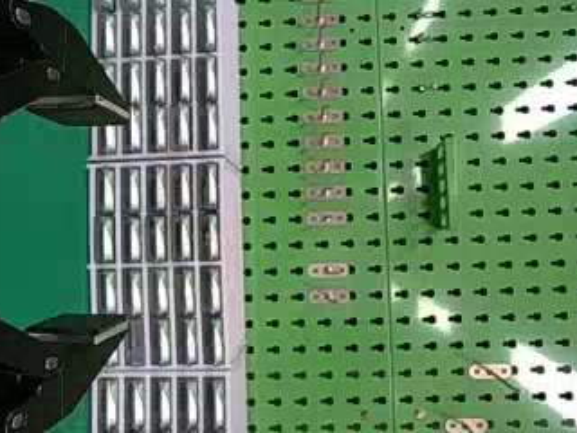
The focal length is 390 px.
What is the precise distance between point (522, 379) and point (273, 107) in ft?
2.314

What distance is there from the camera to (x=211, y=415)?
23.77 inches

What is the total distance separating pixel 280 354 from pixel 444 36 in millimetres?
703

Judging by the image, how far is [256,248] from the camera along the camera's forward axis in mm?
764

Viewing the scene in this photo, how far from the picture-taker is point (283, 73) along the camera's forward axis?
0.781m

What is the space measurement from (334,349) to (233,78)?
1.787ft

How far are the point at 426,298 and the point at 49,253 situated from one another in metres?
0.632

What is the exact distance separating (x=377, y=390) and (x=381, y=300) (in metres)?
0.170

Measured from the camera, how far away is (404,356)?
73.0 cm

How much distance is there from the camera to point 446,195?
68.0 centimetres

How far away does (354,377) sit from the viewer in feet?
2.410

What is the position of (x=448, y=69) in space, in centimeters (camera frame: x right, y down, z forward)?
(31.5, -29.0, 75.9)

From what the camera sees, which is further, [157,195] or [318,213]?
[318,213]

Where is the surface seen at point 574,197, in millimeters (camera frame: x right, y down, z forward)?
(548, -36, 727)

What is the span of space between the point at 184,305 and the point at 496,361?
1.899ft

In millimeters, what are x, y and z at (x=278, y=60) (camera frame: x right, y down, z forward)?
(-20, -313, 782)

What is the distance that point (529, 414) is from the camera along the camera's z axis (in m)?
0.706

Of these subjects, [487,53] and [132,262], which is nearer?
[132,262]

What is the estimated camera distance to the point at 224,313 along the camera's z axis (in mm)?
611

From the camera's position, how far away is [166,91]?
2.069 ft
